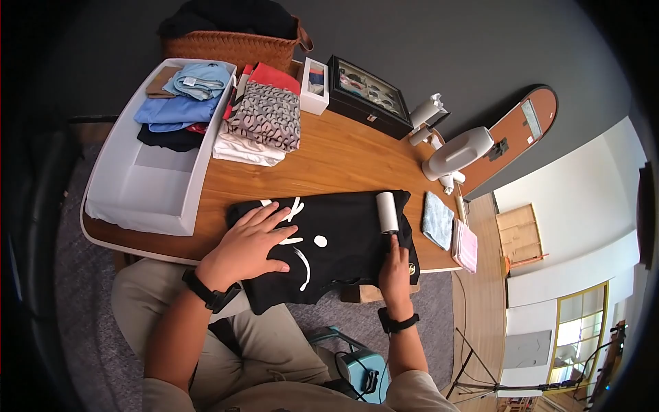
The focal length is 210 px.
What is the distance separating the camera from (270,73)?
1.318 ft

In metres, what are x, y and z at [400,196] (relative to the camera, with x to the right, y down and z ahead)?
(0.192, -0.054, 0.569)

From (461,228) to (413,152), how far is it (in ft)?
1.235

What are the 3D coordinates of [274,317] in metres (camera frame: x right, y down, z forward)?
(-0.139, 0.248, 0.459)

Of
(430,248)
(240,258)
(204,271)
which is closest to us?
(204,271)

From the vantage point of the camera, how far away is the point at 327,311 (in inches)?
46.13

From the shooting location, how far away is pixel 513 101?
828 millimetres

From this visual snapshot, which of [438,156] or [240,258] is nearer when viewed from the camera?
[240,258]

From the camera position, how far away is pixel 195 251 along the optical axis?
1.071 ft

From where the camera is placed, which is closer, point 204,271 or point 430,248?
point 204,271

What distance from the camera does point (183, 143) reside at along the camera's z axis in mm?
392

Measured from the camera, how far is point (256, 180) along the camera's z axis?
1.427 ft

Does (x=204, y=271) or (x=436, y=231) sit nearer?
(x=204, y=271)

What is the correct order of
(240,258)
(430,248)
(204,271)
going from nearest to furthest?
(204,271)
(240,258)
(430,248)

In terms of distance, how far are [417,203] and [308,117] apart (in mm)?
455

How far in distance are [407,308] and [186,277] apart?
449 mm

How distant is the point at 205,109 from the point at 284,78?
0.723 ft

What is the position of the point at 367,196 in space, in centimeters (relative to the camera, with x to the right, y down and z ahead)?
(9.4, -5.2, 55.3)

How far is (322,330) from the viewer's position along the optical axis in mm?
1107

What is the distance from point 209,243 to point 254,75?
0.382 metres

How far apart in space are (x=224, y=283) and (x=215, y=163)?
26.2cm

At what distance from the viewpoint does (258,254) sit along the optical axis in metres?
0.323

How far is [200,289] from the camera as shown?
25.0cm
